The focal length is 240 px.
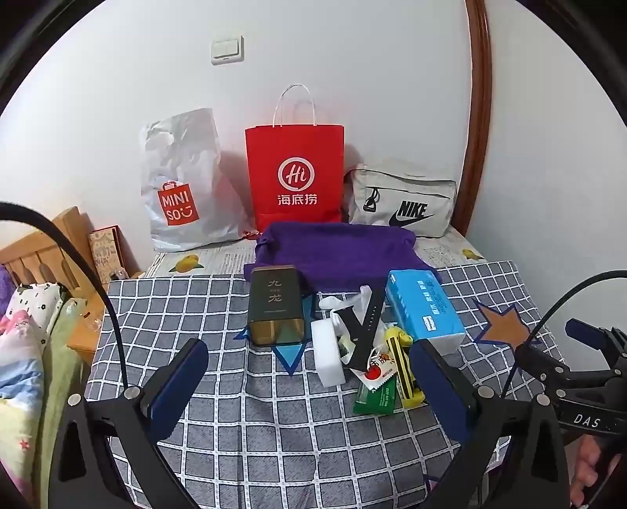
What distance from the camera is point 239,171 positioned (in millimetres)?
639

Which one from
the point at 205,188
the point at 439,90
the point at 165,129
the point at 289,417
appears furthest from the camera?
the point at 439,90

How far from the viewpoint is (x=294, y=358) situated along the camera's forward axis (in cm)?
33.2

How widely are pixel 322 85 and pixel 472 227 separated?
71.1cm

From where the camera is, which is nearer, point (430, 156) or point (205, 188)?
point (205, 188)

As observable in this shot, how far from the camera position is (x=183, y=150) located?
1.293ft

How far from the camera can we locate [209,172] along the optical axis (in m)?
0.442

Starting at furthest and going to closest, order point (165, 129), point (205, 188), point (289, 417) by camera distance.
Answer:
point (205, 188) > point (165, 129) > point (289, 417)

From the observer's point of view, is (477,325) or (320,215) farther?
(320,215)

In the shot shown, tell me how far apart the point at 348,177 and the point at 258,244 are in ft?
1.031

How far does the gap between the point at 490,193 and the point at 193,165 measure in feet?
2.898

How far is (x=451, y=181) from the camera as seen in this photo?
58.4 cm

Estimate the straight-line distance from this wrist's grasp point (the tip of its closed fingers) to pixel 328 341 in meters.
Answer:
0.172

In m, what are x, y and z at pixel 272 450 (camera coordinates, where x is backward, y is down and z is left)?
(-0.218, 0.203, 0.042)

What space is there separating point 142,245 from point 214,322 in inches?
23.61

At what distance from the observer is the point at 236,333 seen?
36.0 centimetres

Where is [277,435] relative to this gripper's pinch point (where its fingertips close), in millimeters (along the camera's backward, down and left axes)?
(-102, 156, 37)

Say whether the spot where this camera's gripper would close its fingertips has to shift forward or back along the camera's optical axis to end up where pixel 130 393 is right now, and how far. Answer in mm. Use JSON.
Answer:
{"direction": "back", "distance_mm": 72}

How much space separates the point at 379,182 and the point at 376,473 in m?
0.599

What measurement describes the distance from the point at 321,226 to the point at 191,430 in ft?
1.668

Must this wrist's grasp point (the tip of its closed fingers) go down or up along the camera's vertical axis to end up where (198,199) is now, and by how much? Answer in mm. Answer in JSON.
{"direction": "up", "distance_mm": 189}

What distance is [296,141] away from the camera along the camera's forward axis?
1.592 ft

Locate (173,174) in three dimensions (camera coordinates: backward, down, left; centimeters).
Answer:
(-41.4, -20.2, 28.1)

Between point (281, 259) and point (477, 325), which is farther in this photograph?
point (281, 259)

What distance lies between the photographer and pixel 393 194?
1.868 feet

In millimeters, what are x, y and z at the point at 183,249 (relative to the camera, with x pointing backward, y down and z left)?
(-542, -57, 312)

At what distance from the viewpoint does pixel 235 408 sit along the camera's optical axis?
0.258 metres
